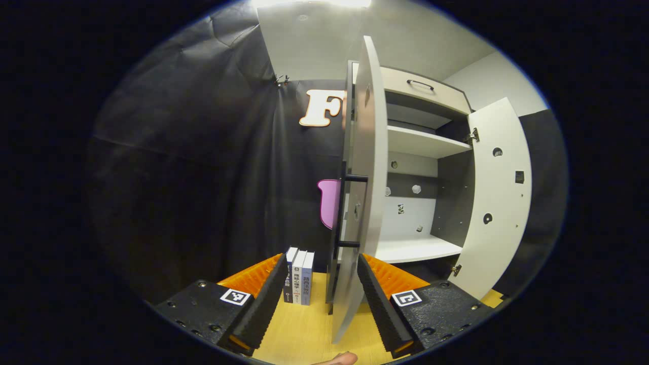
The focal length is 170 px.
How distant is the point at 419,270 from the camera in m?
0.61

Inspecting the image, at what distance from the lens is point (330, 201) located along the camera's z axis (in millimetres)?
845

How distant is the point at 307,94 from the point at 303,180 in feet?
2.05

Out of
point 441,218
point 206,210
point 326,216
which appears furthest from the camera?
point 326,216

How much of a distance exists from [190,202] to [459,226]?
0.92 meters

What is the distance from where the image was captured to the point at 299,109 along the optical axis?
34.56 inches

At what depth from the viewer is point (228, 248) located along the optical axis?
53.1 centimetres

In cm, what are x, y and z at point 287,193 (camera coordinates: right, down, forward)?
(-19.7, 5.4, 87.0)

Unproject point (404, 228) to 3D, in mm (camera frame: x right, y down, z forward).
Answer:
(386, 238, 684)

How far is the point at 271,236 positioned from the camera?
0.82 meters

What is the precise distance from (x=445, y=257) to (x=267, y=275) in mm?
740

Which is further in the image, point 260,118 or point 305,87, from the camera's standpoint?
point 305,87

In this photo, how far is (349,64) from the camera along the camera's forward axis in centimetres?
41.4

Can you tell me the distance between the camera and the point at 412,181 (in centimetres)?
67.8

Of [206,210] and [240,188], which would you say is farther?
[240,188]

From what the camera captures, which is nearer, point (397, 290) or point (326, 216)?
point (397, 290)

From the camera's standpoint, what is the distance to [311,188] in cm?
87.2

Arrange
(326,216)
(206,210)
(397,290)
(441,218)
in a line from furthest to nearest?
(326,216)
(441,218)
(206,210)
(397,290)

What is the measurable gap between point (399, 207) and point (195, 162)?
798mm

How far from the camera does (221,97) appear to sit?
355 millimetres

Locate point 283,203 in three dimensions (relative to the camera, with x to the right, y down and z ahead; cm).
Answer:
(-22.1, 11.5, 86.9)

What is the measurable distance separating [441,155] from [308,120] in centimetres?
73.3

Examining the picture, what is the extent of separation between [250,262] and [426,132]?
1146 millimetres
